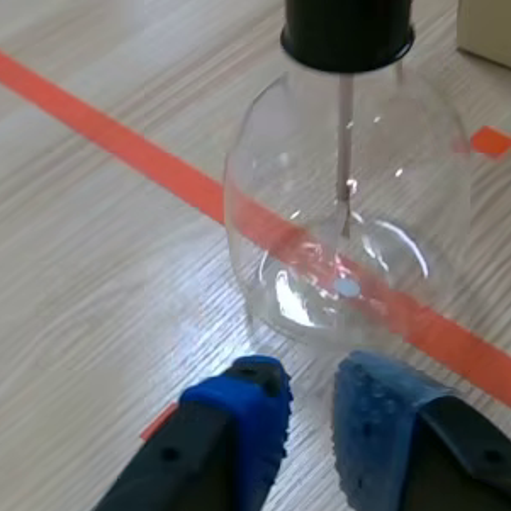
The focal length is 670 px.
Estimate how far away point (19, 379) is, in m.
0.288
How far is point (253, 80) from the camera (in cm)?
38.5
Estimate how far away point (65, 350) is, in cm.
29.4
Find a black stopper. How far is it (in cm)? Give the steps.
Location: (348, 2)
Edge pixels: (286, 7), (409, 7)
Apparent size = 409 − 286 = 123 px
Real size ≈ 3.5 cm
Distance from the camera = focal length × real size / apparent size = 670 × 3.5 / 123 = 19.1 cm
